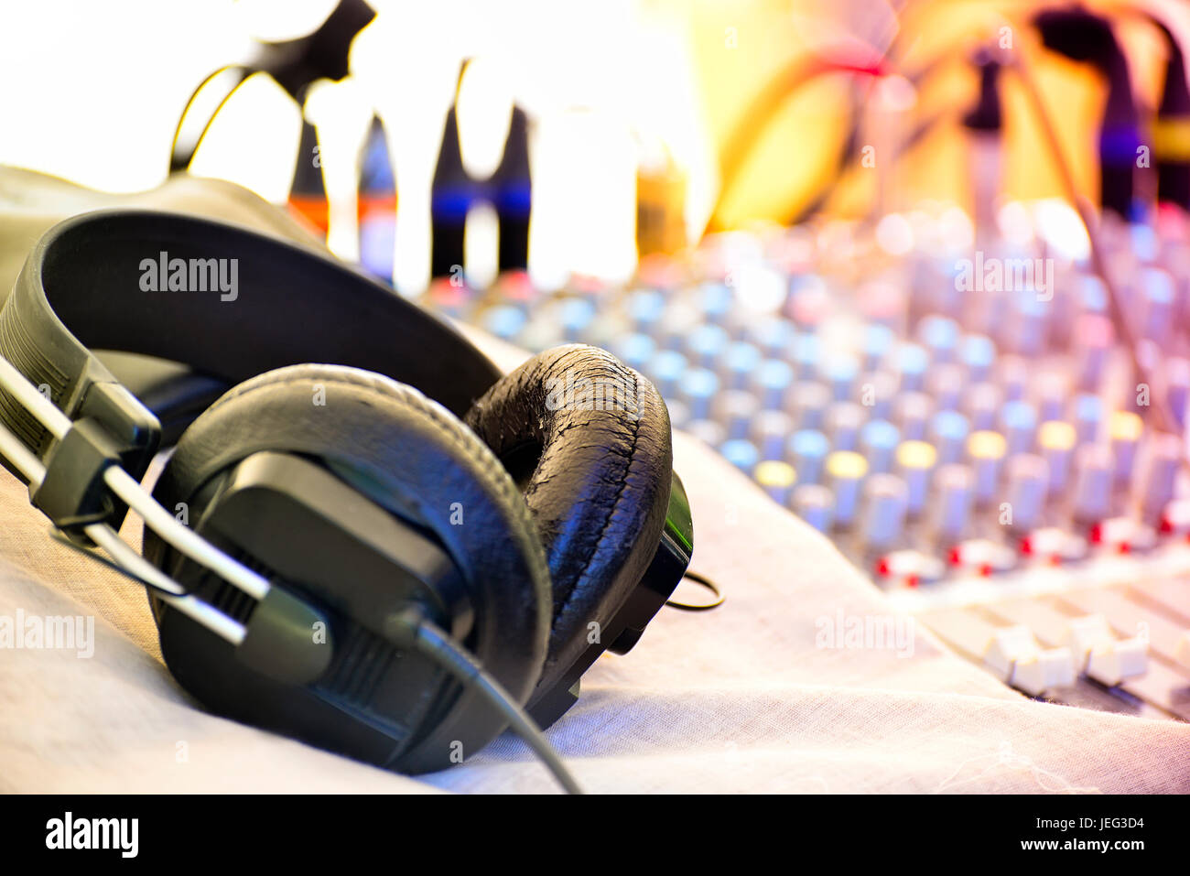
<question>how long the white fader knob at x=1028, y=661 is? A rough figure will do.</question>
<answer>27mm.</answer>
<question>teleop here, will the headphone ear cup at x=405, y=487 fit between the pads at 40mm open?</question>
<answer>Nope.</answer>
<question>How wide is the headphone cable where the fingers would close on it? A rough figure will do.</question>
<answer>5mm.</answer>
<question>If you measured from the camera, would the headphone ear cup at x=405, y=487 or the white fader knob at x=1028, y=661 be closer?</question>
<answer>The headphone ear cup.</answer>
